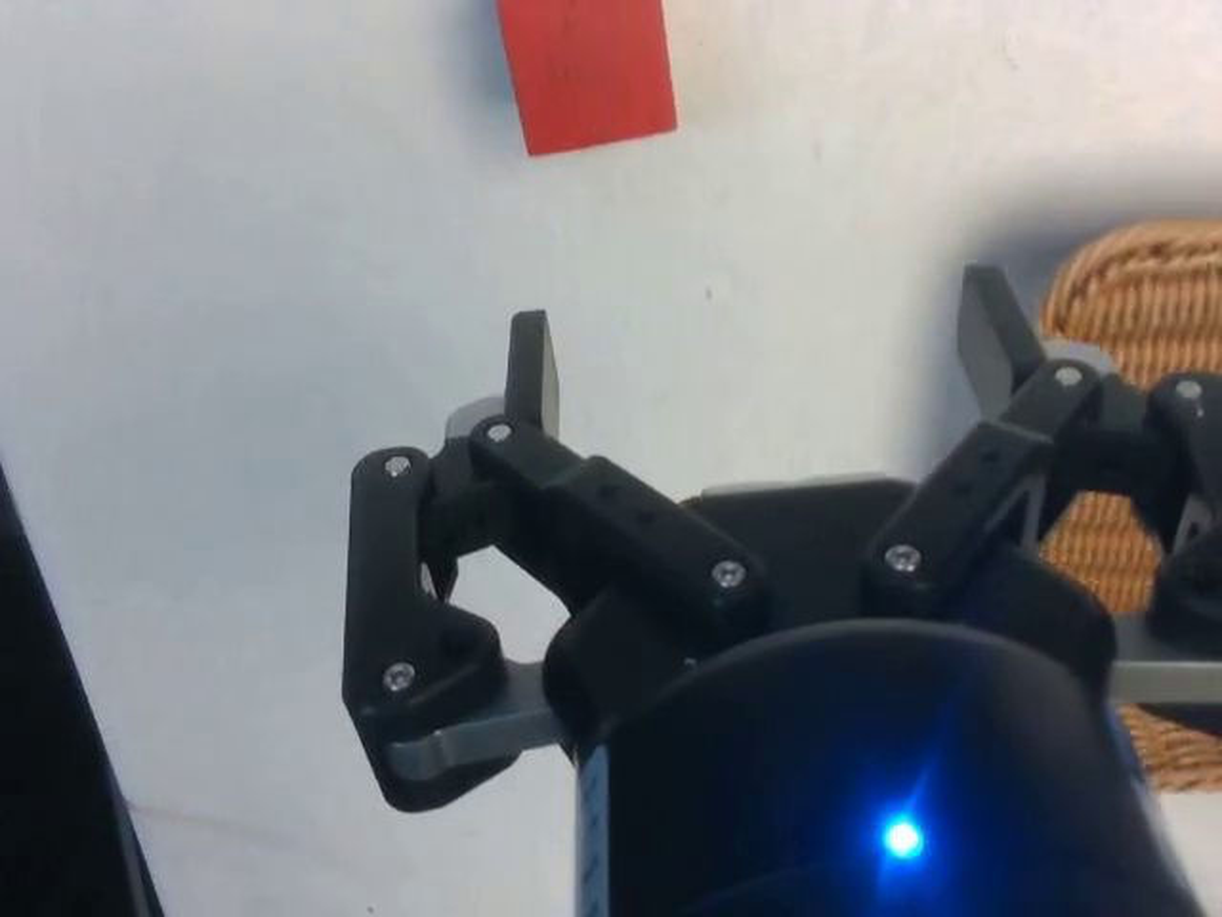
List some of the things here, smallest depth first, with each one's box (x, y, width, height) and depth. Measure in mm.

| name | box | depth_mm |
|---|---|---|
| red block | [498, 0, 178, 155] | 353 |
| brown wicker basket | [1041, 222, 181, 569] | 453 |

